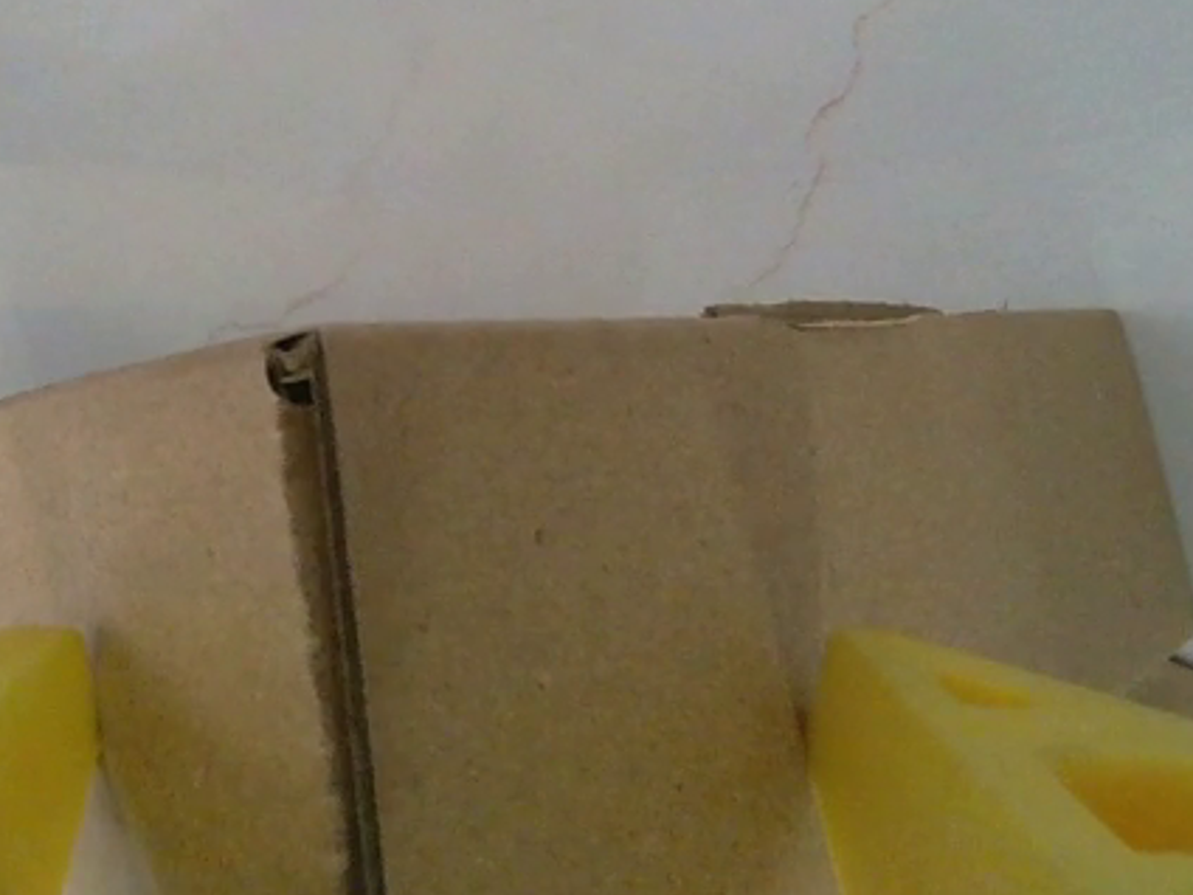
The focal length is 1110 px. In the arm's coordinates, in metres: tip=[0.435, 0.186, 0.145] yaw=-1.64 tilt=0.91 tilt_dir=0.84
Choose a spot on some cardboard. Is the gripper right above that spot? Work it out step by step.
Cardboard: at (454, 609)
Where the gripper would land: (454, 682)
Offset right in the picture ≈ 0.014 m
Offset up in the picture ≈ 0.012 m
Picture right, in the arm's axes = (cos(yaw), sin(yaw)) = (cos(-1.64), sin(-1.64)) = (-0.069, -0.998)
Picture up, in the arm's axes = (-sin(yaw), cos(yaw)) = (0.998, -0.069)
Move = offset right × picture right + offset up × picture up = 0.014 × (-0.069, -0.998) + 0.012 × (0.998, -0.069) = (0.011, -0.015) m
Goal = tip + move = (0.435, 0.186) + (0.011, -0.015) = (0.446, 0.171) m
Distance to move = √(0.011² + (-0.015)²) = 0.019 m
Lined up (within 0.02 m)? 0.019 < 0.02, so yes
